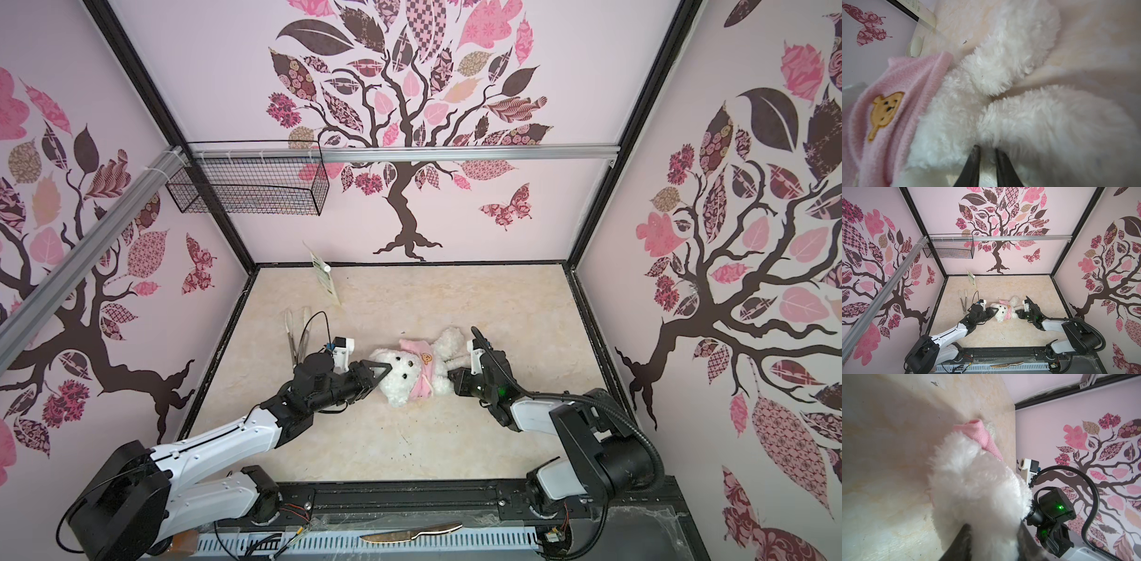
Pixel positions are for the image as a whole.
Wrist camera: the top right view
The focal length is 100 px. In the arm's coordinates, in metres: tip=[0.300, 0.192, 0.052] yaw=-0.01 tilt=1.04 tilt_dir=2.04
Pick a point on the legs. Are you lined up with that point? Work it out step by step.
Legs: at (1004, 72)
Where the gripper would land if lowered straight down: (986, 148)
Gap right in the image ≈ 0.022 m
Gap up in the image ≈ 0.065 m
Image right, in the arm's axes = (cos(yaw), sin(yaw)) = (cos(-0.01), sin(-0.01)) = (1.000, -0.010)
Image up, in the arm's axes = (-sin(yaw), cos(yaw)) = (0.010, 1.000)
Move = gap right × image right + gap up × image up = 0.022 × (1.000, -0.010) + 0.065 × (0.010, 1.000) = (0.023, 0.065) m
New position = tip + move = (0.300, 0.192) + (0.023, 0.065) = (0.323, 0.257) m
Length of the move = √(0.023² + 0.065²) = 0.069 m
Lined up (within 0.02 m)? 0.069 ≥ 0.02, so no
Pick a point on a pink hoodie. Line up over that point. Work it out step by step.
Pink hoodie: at (898, 81)
Where the gripper would land if lowered straight down: (986, 148)
Gap right in the image ≈ -0.101 m
Gap up in the image ≈ 0.072 m
Image right, in the arm's axes = (cos(yaw), sin(yaw)) = (cos(-0.01), sin(-0.01)) = (1.000, -0.010)
Image up, in the arm's axes = (-sin(yaw), cos(yaw)) = (0.010, 1.000)
Move = gap right × image right + gap up × image up = -0.101 × (1.000, -0.010) + 0.072 × (0.010, 1.000) = (-0.100, 0.073) m
New position = tip + move = (0.300, 0.192) + (-0.100, 0.073) = (0.200, 0.265) m
Length of the move = √((-0.100)² + 0.073²) = 0.124 m
Already lined up (within 0.02 m)? 0.124 ≥ 0.02, so no
